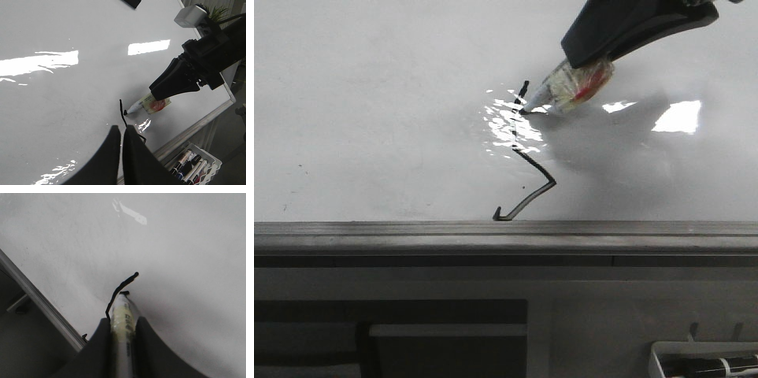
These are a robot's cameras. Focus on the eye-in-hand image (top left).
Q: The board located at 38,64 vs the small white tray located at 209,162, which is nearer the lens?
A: Between the small white tray located at 209,162 and the board located at 38,64, the nearer to the camera turns out to be the board.
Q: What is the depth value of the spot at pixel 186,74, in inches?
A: The estimated depth of the spot at pixel 186,74 from the camera is 12.3in.
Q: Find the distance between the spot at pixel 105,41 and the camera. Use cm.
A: The distance between the lens and the spot at pixel 105,41 is 37.6cm.
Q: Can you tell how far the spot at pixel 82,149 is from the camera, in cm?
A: Along the camera's viewing axis, the spot at pixel 82,149 is 26.8cm out.
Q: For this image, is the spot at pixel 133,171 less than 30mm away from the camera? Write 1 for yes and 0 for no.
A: 0
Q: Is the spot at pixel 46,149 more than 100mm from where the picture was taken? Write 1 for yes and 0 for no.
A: 1
